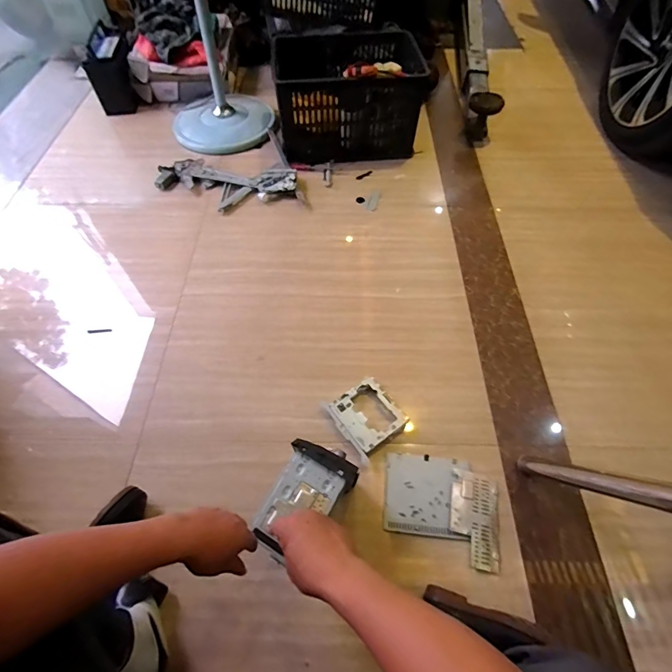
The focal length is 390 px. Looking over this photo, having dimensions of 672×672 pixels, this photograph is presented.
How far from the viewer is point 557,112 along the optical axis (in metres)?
1.676

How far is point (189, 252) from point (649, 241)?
4.665 ft

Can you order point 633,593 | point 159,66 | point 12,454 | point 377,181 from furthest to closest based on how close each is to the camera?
point 159,66
point 377,181
point 12,454
point 633,593

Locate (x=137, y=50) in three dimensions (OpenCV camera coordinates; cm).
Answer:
(-89.6, -128.6, 177.7)

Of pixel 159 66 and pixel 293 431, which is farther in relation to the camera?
pixel 159 66

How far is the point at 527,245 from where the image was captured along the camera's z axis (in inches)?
48.73

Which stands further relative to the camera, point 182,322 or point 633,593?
point 182,322

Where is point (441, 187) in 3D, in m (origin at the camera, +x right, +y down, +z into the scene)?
(0.373, -0.526, 1.395)

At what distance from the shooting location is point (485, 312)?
1088 mm

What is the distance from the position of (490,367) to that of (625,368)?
13.04 inches

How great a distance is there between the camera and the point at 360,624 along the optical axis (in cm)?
37.4

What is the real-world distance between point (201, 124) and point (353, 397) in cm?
138.3

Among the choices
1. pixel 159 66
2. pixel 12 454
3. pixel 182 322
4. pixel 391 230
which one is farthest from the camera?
pixel 159 66

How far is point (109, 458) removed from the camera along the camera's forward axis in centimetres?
87.5

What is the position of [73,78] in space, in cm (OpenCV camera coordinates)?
(-123.5, -121.4, 185.7)

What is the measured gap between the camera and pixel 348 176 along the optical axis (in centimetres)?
143.2

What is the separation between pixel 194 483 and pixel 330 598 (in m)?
0.532

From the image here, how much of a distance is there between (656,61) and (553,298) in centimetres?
97.5

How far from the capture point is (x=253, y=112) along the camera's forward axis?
165.4cm

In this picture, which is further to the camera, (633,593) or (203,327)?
(203,327)

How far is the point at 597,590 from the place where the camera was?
2.432 ft

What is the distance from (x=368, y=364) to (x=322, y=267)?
0.371 metres

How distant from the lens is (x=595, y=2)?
1.988 metres
